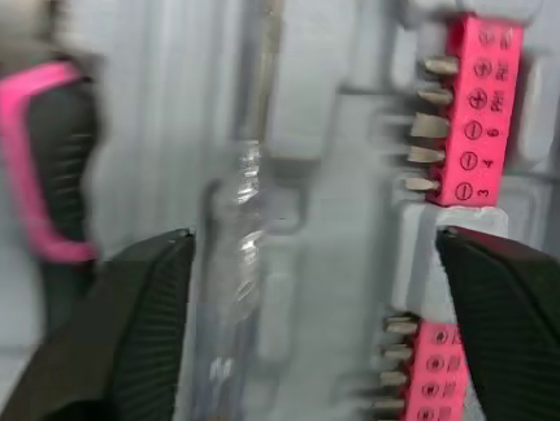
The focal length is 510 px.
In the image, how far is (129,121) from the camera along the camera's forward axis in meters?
0.12

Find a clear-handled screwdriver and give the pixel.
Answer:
(235, 277)

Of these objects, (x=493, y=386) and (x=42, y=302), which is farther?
(x=42, y=302)

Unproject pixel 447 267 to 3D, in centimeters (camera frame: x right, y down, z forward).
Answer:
(3.6, 1.2, 10.9)

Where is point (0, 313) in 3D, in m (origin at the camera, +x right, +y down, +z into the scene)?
(-0.069, 0.025, 0.125)

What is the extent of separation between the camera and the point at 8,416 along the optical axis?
0.195 feet

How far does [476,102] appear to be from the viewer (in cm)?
12.3

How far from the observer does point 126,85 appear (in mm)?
114

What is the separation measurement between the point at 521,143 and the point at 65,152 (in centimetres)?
11.0

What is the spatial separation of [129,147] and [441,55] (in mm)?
78

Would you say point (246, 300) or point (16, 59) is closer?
point (16, 59)

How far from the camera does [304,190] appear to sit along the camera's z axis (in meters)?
0.13

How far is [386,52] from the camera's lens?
0.12 m

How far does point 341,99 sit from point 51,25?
6.7 centimetres

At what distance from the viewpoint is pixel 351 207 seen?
13.0 cm

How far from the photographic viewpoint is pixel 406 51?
12.4 centimetres

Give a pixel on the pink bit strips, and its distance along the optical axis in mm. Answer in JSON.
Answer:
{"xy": [461, 108], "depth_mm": 123}

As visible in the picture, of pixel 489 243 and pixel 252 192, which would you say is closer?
pixel 489 243

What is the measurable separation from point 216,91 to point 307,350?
0.07 metres
